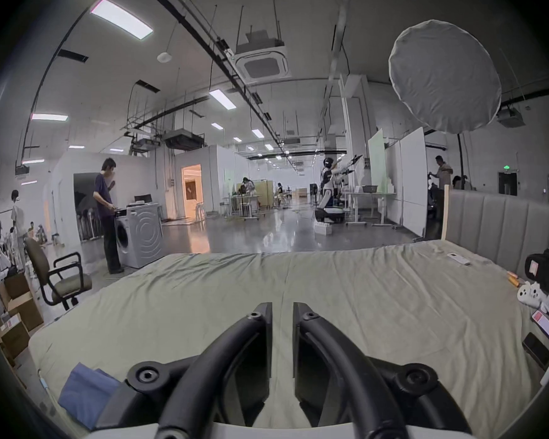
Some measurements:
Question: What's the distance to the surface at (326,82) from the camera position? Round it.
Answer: I'd say 513 centimetres.

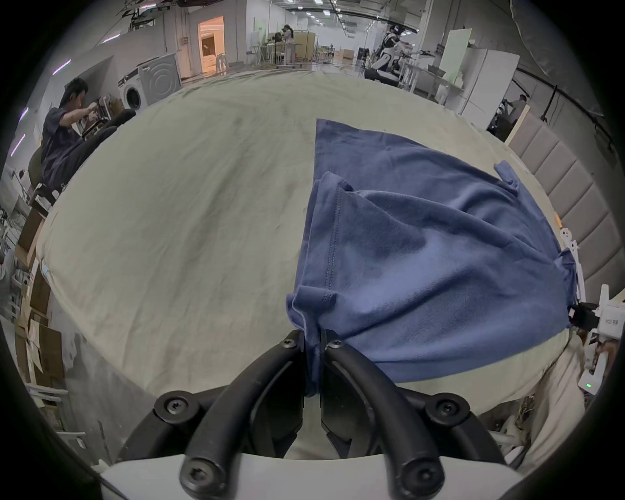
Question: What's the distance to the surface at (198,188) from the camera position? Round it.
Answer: I'd say 16 centimetres.

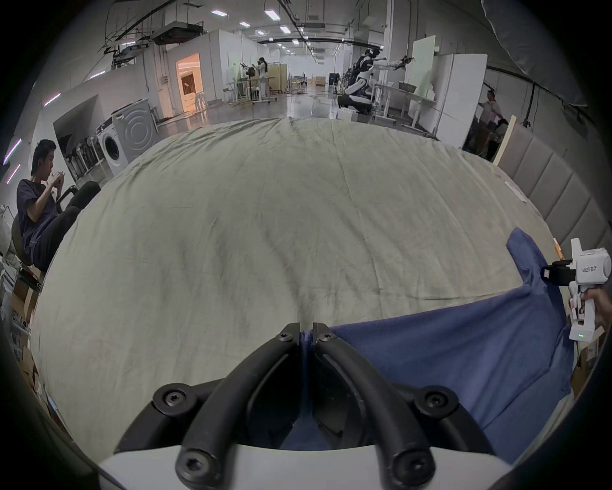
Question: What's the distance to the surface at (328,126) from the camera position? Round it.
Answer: I'd say 58 centimetres.

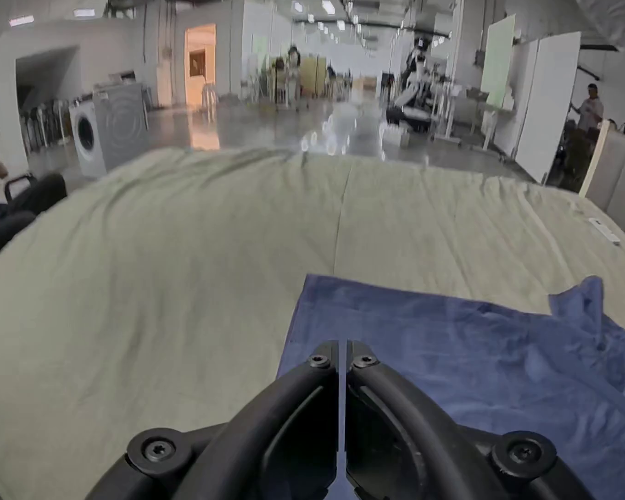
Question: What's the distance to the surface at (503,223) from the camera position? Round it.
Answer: I'd say 52 centimetres.

